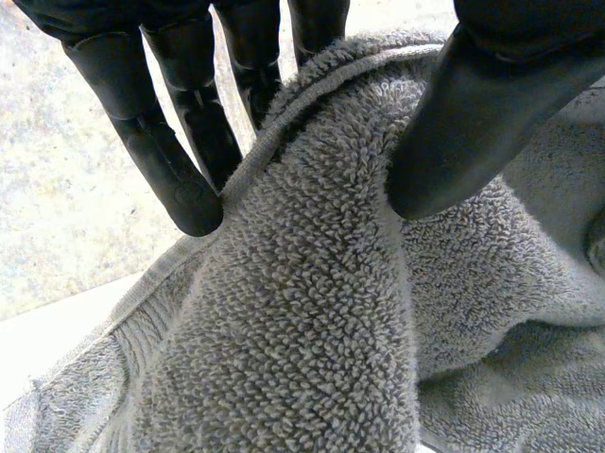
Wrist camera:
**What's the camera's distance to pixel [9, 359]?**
The camera is 42.8 cm from pixel [9, 359].

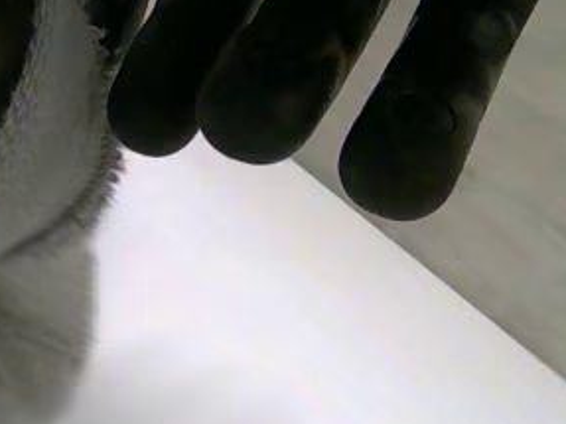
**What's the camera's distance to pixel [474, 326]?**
The camera is 59.8 cm from pixel [474, 326].

